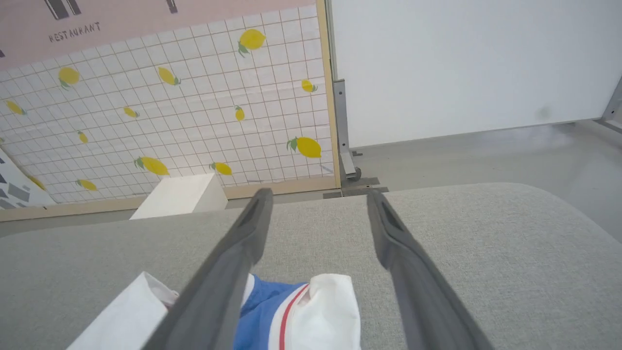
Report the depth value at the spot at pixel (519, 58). From the lens, the spot at pixel (519, 58) is about 83.0 cm away.
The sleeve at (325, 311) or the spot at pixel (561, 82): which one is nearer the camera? Checking the sleeve at (325, 311) against the spot at pixel (561, 82), the one with less depth is the sleeve at (325, 311).
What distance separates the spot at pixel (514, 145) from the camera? Seen from the camera, the spot at pixel (514, 145) lies at a depth of 99.4 cm.
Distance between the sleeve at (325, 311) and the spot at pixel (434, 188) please The straight-line distance between the sleeve at (325, 311) and the spot at pixel (434, 188) is 27.0 cm.
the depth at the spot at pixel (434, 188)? From the viewpoint of this photo, the spot at pixel (434, 188) is 37.9 cm away.
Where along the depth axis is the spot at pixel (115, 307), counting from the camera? Relative to the camera, the spot at pixel (115, 307) sits at a depth of 18.9 cm.
